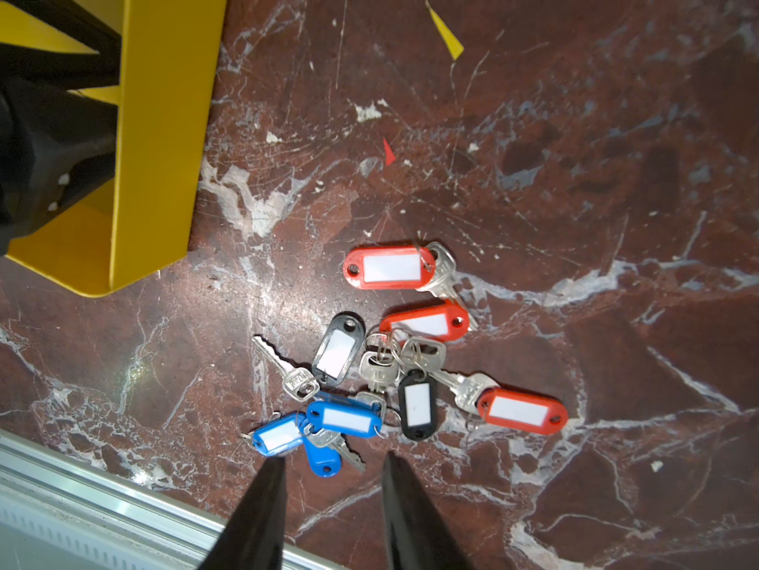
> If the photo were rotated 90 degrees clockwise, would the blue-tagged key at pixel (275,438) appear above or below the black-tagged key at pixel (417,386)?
Above
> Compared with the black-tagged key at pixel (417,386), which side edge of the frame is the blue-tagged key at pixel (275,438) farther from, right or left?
Right
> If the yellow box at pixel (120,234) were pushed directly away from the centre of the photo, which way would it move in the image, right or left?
Left
